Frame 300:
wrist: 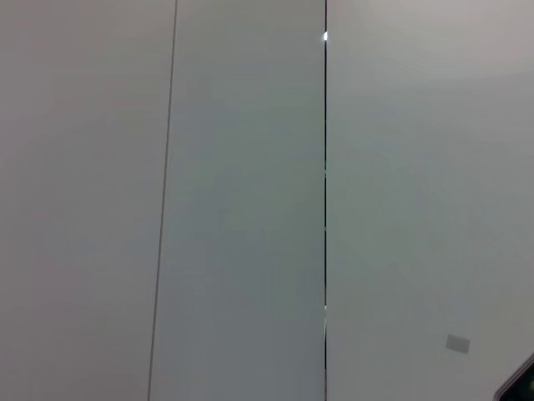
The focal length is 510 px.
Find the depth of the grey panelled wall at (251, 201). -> ~66.3 cm
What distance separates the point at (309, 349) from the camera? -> ~77.2 cm
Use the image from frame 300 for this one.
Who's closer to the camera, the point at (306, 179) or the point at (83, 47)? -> the point at (83, 47)
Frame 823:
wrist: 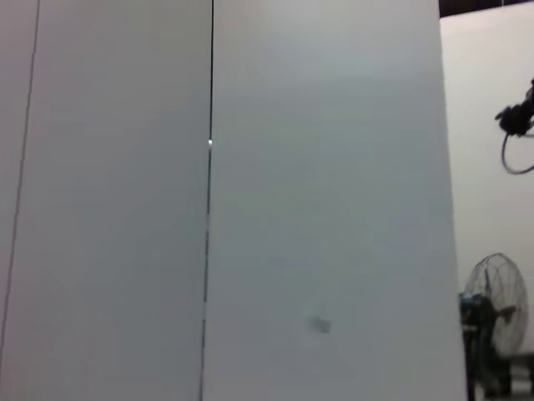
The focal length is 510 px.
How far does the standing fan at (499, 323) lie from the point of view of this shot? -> ~233.3 cm
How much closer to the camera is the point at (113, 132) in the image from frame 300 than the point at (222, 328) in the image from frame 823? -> 38.2 cm
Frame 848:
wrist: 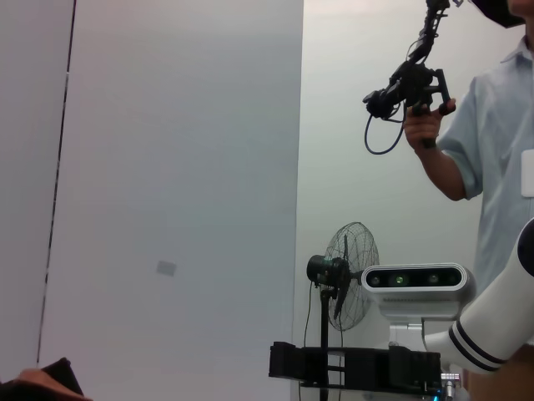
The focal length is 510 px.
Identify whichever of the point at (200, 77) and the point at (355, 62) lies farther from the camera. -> the point at (355, 62)
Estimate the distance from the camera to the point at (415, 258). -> ~248.0 cm
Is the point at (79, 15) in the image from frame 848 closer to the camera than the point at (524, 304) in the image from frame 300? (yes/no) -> no
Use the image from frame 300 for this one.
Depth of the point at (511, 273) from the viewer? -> ~71.3 cm
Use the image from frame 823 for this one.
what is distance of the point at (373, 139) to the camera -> ~81.3 cm
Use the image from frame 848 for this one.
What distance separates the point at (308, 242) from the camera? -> ~263.2 cm
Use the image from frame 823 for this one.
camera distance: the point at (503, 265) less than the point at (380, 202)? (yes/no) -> no
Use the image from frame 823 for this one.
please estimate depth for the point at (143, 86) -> ~74.5 cm
